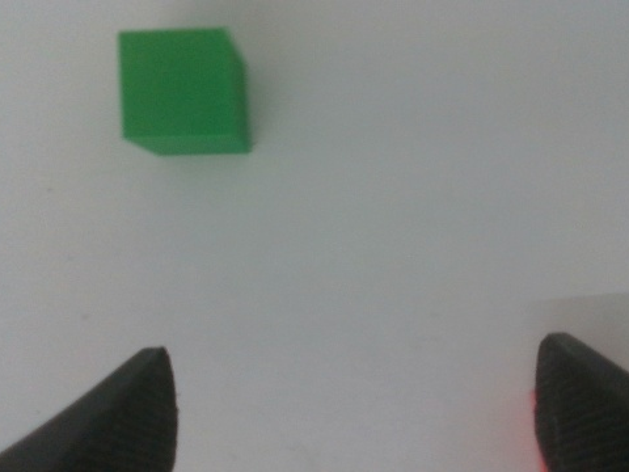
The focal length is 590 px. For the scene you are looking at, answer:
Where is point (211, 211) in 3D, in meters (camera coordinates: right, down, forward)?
(-0.055, -0.013, 0.324)

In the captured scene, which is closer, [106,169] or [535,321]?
[535,321]

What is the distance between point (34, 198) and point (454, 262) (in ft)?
0.749

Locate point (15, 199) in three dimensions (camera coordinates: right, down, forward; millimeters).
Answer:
(-161, -19, 332)

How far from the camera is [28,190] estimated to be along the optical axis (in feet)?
1.089

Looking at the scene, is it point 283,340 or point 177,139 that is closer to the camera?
point 177,139

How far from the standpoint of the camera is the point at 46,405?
1.067 ft

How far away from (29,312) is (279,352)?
13.6cm

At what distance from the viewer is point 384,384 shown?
31.2 centimetres

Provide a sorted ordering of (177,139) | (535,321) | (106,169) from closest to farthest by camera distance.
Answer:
(177,139) → (535,321) → (106,169)

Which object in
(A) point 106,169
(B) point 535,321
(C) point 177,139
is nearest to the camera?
(C) point 177,139

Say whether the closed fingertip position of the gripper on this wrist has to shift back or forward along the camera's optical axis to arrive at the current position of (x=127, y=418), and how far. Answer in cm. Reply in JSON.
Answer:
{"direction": "back", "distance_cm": 2.2}

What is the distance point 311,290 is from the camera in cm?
31.7

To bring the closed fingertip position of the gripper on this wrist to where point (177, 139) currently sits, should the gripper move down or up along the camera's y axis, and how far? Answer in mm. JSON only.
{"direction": "up", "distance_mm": 73}

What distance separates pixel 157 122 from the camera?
268 millimetres

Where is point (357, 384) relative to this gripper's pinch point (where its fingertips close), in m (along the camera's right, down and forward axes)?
(0.012, 0.050, 0.195)

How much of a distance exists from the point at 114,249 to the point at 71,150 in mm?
59

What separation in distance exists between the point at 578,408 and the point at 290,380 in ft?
0.758

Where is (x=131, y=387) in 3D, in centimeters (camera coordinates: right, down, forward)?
(-3.0, 2.5, 9.9)

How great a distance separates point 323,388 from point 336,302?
0.046 meters

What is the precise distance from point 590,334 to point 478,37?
0.169 metres

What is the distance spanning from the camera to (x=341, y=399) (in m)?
0.313

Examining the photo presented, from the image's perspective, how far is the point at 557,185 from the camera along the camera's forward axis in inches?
12.15

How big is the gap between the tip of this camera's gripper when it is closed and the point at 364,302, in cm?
19.7

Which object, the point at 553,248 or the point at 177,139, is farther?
the point at 553,248

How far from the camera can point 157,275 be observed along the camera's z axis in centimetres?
32.4

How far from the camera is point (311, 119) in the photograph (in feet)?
1.056
